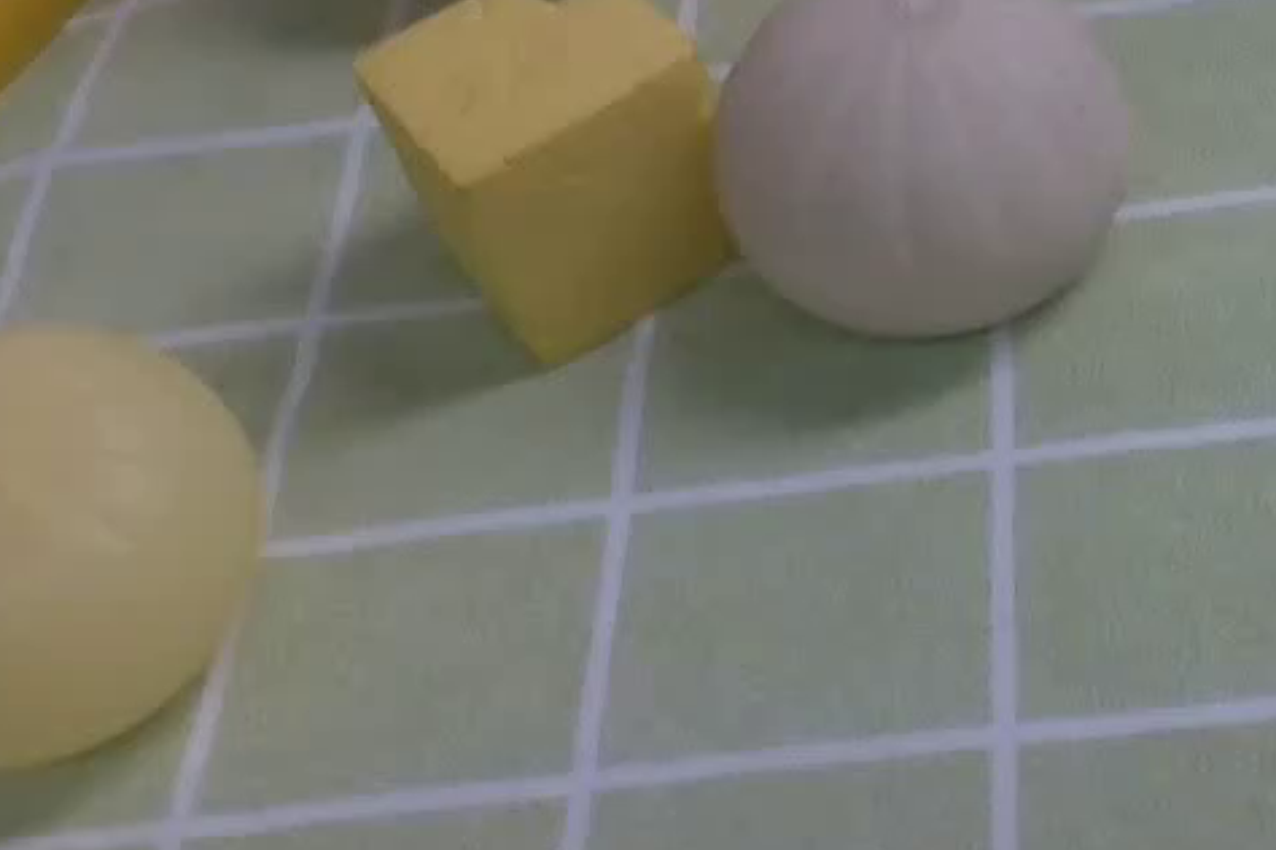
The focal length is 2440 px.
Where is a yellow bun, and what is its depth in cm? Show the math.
Pixel: (20, 539)
Edge pixels: (18, 329), (18, 765)
Size in pixels = 765 - 329 = 436 px
True size ~ 5.1 cm
Distance = focal length * true size / size in pixels = 2440 * 5.1 / 436 = 28.5 cm
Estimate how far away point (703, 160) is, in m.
0.32
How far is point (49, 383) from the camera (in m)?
0.28
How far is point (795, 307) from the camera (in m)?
0.32
